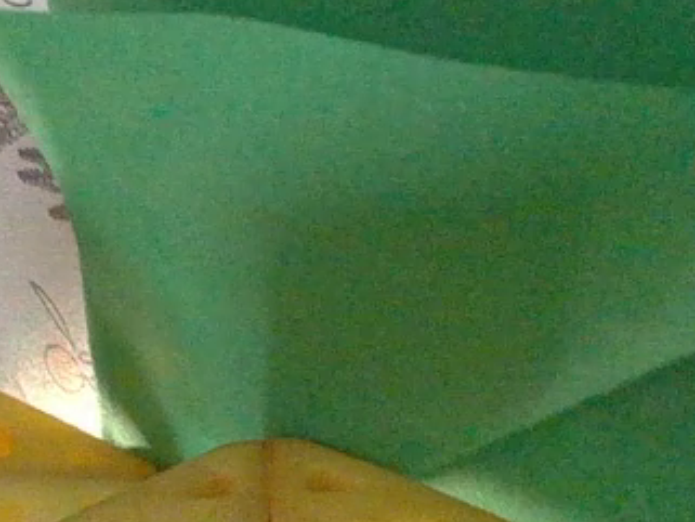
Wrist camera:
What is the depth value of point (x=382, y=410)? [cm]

approx. 8.7 cm

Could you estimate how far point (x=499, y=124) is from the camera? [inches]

approx. 2.7 in

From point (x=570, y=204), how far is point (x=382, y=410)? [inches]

approx. 1.2 in

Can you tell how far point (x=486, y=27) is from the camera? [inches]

approx. 2.7 in

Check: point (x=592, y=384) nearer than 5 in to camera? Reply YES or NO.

YES

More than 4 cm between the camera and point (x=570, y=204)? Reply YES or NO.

YES

